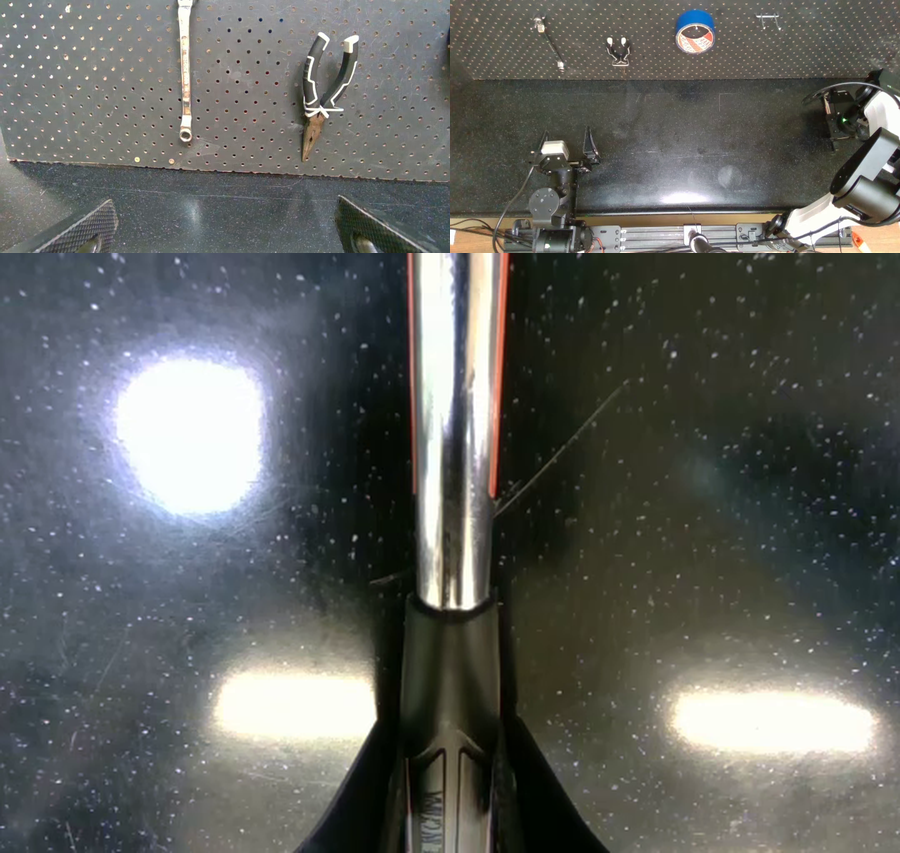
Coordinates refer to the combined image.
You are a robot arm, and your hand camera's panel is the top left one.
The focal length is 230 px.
To line the gripper up with the wrench seen at 184,70, it should move six centimetres to the left and one centimetre up.
Seen from the camera, the wrench seen at 184,70 lies at a depth of thirty centimetres.
